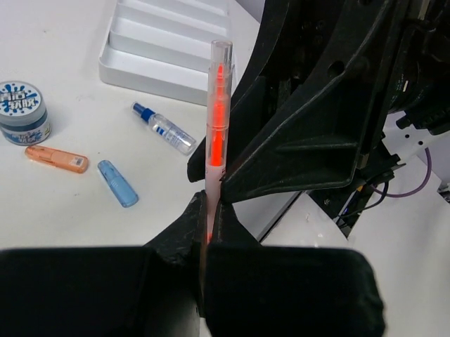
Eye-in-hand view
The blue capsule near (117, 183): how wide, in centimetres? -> Somewhere near 2.5 cm.
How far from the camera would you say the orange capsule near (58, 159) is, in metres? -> Around 0.407 m.
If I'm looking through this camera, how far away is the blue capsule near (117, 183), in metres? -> Close to 0.422 m.
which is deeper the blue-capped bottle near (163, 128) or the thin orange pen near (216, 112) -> It's the blue-capped bottle.
